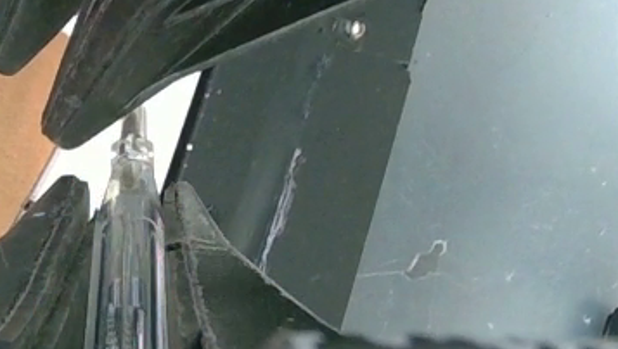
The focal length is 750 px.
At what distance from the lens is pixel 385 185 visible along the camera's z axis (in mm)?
426

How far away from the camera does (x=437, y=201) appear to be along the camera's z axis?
0.46 meters

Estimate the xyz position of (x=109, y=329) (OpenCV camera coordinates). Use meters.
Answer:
(-0.028, 0.022, 0.105)

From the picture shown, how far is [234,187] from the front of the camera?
0.34 meters

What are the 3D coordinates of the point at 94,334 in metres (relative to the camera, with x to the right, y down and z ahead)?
(-0.030, 0.023, 0.104)

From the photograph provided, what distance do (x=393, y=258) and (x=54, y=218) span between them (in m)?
0.34

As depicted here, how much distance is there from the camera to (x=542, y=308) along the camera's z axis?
22.52 inches

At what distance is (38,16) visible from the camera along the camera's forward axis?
0.15m

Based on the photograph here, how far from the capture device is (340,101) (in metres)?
0.39

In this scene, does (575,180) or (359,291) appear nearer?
(359,291)

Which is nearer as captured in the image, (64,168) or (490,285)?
(64,168)

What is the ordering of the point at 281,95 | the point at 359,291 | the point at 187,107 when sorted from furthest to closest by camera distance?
the point at 359,291 > the point at 281,95 > the point at 187,107

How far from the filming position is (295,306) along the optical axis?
87 millimetres

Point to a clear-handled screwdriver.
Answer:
[125,334]

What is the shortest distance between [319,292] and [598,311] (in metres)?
0.32

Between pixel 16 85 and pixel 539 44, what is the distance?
39.0 centimetres

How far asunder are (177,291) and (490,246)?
1.451ft

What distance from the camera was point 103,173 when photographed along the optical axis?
26.7cm
